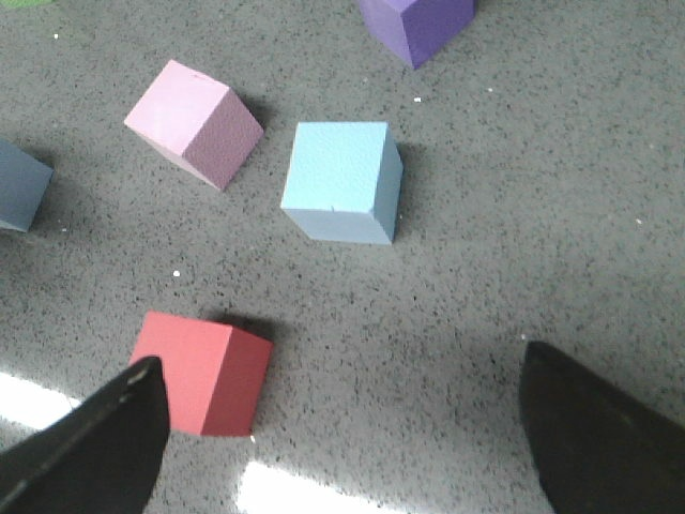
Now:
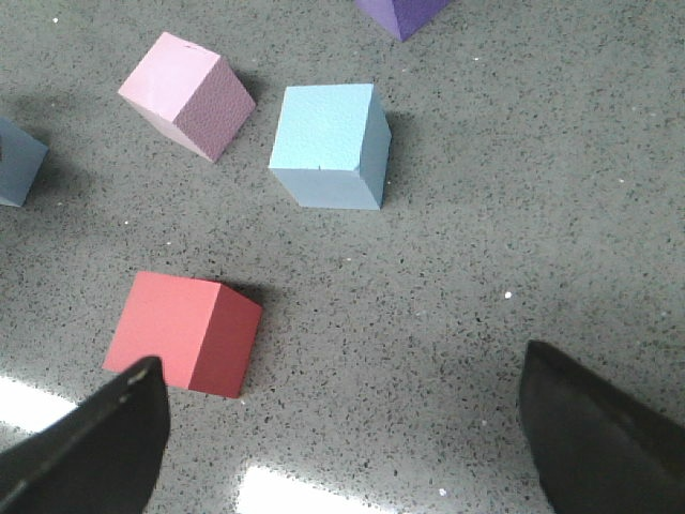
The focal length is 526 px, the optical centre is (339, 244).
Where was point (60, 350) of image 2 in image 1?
[67, 382]
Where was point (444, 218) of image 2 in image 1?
[458, 256]
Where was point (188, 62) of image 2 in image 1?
[196, 93]
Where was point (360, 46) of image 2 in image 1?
[370, 73]
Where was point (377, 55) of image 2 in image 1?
[388, 82]
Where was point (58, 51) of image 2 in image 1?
[60, 69]
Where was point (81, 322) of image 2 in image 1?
[88, 354]
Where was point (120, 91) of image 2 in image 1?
[126, 121]
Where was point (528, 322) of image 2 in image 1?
hidden
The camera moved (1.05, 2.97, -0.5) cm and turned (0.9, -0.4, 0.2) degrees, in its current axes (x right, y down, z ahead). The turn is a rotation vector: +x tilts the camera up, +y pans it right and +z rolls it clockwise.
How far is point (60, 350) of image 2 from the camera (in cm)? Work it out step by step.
Match in image 1: (67, 382)
Lens distortion: small
Corrected for the turn = (67, 382) rotated by (-0.9, 0.4, -0.2) degrees = (71, 391)
Parallax in y = 391 - 350 = 41 px
Pixels from centre = 391 - 244 = 147 px
Depth = (focal length * move down - pixels from centre * move ahead) / parallax = (526 * 2.97 - 147 * (-0.5)) / 41 = (1562.22 - (-73.5)) / 41 = 1635.72 / 41 = 39.9 cm
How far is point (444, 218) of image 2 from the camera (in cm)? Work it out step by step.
Match in image 1: (458, 256)
Lens distortion: small
Corrected for the turn = (458, 256) rotated by (-0.9, 0.4, -0.2) degrees = (462, 264)
Parallax in y = 264 - 218 = 46 px
Pixels from centre = 264 - 244 = 20 px
Depth = (focal length * move down - pixels from centre * move ahead) / parallax = (526 * 2.97 - 20 * (-0.5)) / 46 = (1562.22 - (-10)) / 46 = 1572.22 / 46 = 34.2 cm
